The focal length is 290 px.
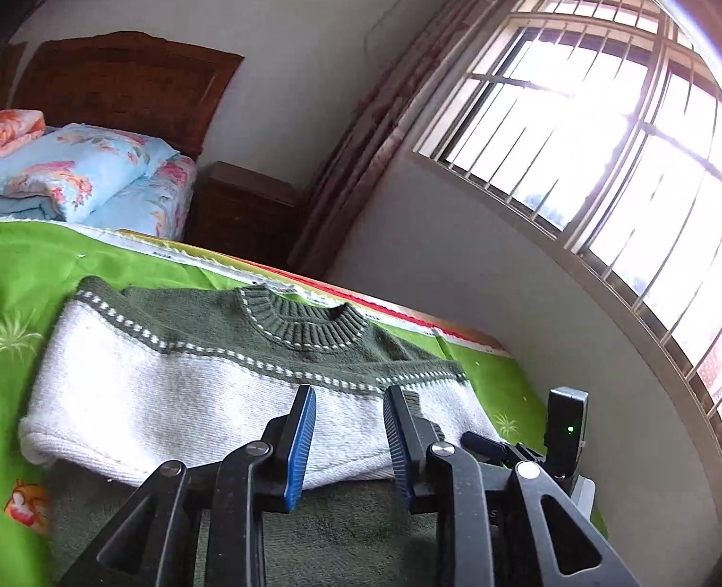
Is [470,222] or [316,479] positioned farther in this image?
[470,222]

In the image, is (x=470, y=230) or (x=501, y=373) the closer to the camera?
(x=501, y=373)

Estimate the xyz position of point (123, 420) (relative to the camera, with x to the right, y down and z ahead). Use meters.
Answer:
(-0.145, 0.074, 0.119)

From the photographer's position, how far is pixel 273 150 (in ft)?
4.79

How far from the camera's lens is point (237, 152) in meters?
1.40

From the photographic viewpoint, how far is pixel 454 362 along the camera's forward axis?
38.2 cm

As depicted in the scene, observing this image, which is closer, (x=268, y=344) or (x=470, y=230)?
(x=268, y=344)

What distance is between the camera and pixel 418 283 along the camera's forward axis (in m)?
0.99

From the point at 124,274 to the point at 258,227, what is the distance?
4.033 feet

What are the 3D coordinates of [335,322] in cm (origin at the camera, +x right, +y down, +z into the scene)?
(-2.9, 3.3, 33.1)

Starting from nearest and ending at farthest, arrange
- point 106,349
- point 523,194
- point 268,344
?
point 106,349, point 268,344, point 523,194

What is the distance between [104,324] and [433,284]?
893 mm

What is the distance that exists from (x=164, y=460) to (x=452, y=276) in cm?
86.5

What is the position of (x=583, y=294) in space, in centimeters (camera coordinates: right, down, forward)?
(50.6, -1.0, 51.7)

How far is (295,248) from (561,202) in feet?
4.04

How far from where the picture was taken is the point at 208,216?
1.25 meters

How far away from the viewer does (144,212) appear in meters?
0.66

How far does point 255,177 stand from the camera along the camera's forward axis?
1431 mm

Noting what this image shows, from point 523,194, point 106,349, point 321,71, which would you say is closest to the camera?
point 106,349

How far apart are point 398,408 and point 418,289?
90.5 cm

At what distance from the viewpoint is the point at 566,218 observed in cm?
63.2

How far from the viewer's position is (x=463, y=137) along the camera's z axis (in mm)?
1096

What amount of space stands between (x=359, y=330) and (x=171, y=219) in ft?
2.96
